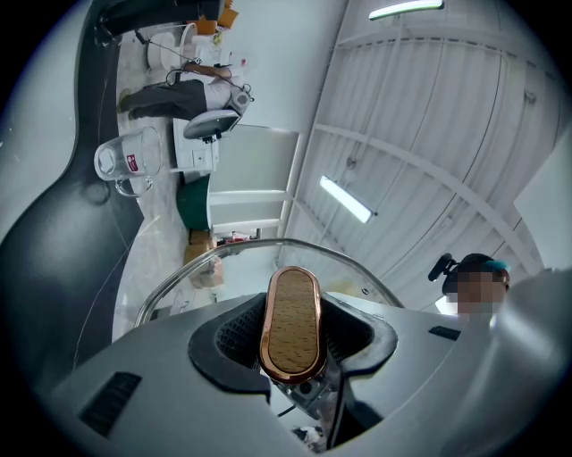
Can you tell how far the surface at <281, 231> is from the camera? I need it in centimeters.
460.8 cm
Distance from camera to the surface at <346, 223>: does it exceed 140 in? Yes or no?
no
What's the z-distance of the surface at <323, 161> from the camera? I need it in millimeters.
2751 mm
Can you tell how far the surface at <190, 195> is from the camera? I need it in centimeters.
207.7 cm
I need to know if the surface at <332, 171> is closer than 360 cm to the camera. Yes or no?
yes
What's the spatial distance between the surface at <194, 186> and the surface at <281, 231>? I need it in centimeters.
302.8 cm
